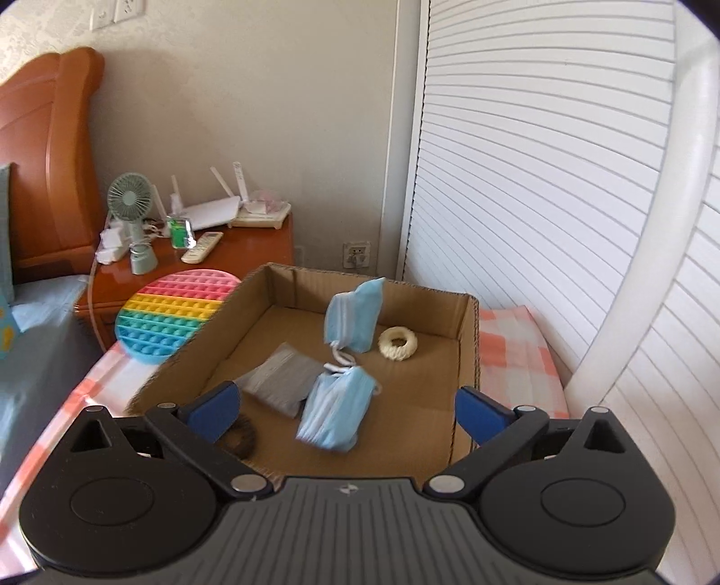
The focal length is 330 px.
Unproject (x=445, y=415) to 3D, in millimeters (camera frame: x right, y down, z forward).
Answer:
(91, 100, 293)

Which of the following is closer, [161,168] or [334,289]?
[334,289]

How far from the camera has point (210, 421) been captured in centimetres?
9.9

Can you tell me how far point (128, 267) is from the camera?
0.642m

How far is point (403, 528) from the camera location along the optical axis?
0.146 ft

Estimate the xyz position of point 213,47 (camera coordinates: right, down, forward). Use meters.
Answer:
(-0.346, -0.672, 0.614)

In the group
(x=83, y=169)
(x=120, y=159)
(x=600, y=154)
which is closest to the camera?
(x=600, y=154)

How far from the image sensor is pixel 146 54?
1.863 ft

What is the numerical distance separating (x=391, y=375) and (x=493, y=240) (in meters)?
0.343

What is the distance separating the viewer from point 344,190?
93.0 centimetres

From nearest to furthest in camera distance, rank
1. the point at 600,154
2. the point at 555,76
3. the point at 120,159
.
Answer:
the point at 600,154, the point at 555,76, the point at 120,159

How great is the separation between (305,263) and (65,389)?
781mm

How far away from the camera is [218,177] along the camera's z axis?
79.7 centimetres

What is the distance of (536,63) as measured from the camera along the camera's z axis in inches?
12.66

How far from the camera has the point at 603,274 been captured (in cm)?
30.2

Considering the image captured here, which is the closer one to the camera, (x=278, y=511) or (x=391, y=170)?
(x=278, y=511)

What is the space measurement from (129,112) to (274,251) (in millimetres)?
611

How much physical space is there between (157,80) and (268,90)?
31.7 cm

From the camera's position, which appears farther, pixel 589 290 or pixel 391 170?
pixel 391 170

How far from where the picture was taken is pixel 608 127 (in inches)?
9.61

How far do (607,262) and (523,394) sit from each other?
0.182 m

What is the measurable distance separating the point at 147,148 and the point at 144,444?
0.958 metres

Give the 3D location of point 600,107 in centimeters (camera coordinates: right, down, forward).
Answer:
(28.8, -22.9, 24.5)
